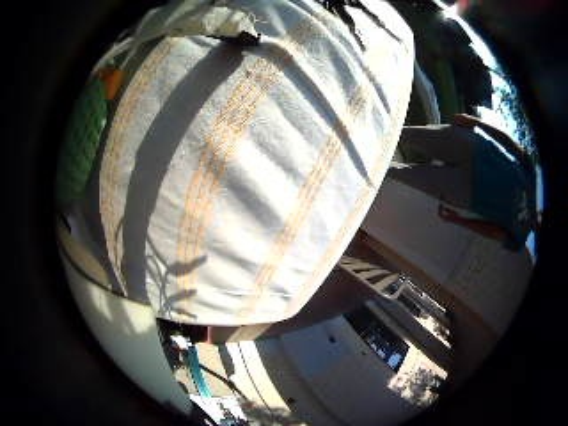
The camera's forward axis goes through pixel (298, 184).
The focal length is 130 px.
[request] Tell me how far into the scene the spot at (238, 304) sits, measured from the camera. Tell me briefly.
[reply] 10.0 cm, roughly.
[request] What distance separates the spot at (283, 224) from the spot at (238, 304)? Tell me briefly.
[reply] Close to 9.8 cm.
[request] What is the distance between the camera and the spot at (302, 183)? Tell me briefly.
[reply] Looks like 8.9 cm.
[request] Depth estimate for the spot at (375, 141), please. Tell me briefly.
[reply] Roughly 11.1 cm from the viewpoint.
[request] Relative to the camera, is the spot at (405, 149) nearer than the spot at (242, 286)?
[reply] No.
